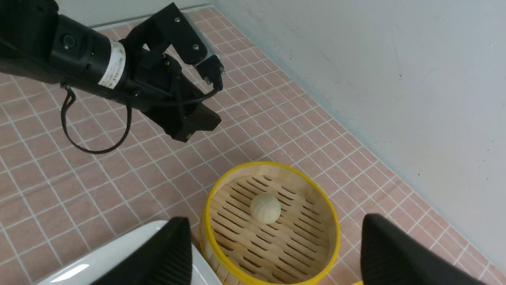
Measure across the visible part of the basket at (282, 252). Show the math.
Real size ≈ 23.1 cm
Edges: (200, 223), (337, 222)
Size in pixels = √((337 − 200)² + (223 − 222)²) = 137 px
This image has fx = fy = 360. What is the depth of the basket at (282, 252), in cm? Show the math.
Depth = focal length × real size / size in pixels = 360 × 23.1 / 137 = 60.7 cm
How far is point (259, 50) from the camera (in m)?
0.995
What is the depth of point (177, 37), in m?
0.358
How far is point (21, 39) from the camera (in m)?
0.277
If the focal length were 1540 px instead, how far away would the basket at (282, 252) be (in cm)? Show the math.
Depth = focal length × real size / size in pixels = 1540 × 23.1 / 137 = 259.7 cm
